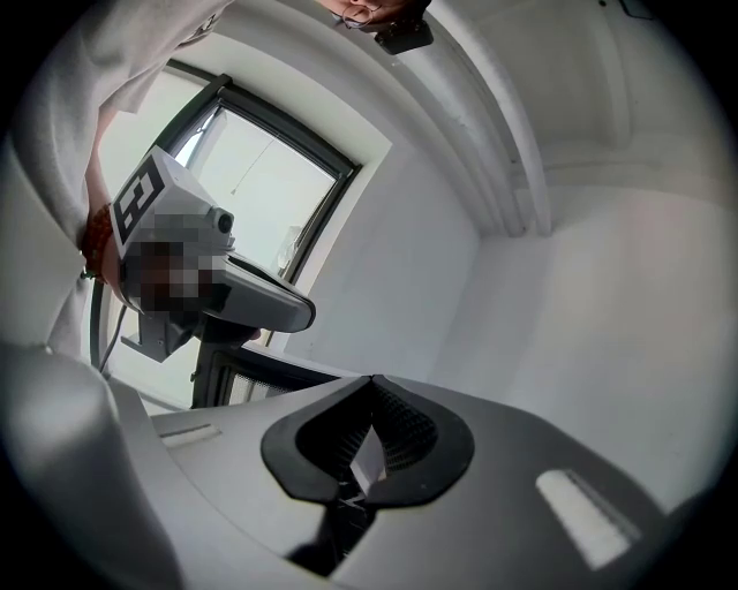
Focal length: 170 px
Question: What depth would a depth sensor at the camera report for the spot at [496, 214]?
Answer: 1032 mm

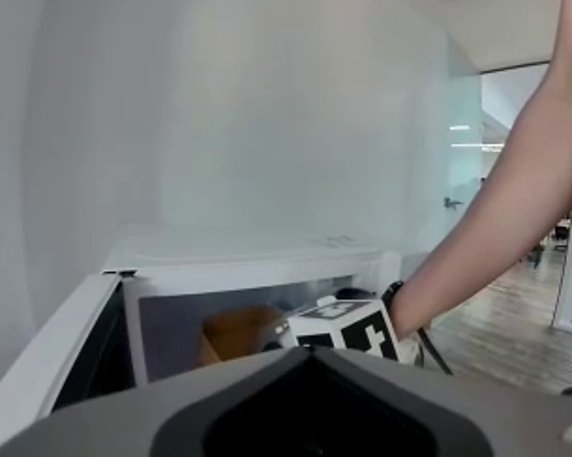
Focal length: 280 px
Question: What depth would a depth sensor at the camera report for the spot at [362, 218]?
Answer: 1537 mm

